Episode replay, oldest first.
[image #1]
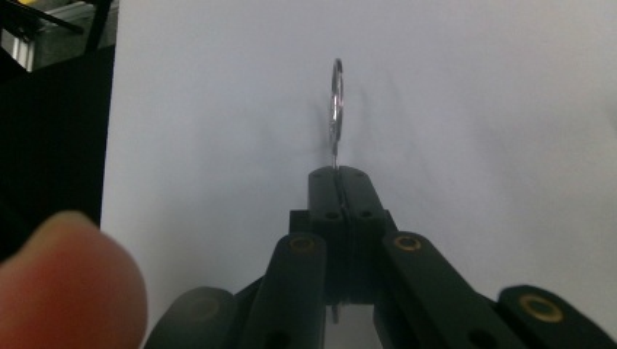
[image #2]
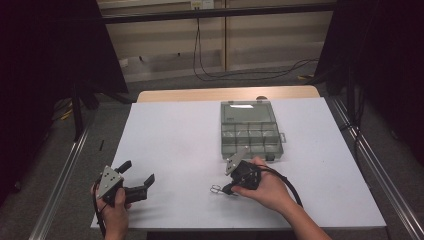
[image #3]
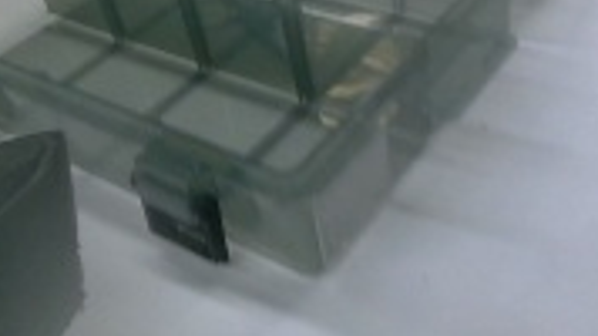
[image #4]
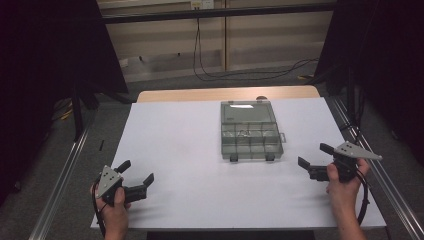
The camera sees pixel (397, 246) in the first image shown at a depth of 7.1 cm.
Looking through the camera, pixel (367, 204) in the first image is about 8.4 cm away.
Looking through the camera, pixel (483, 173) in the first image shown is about 11.7 cm away.
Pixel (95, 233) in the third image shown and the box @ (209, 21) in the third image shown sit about 8.5 cm from each other.
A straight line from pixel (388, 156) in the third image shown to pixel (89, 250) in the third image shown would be 9.3 cm long.
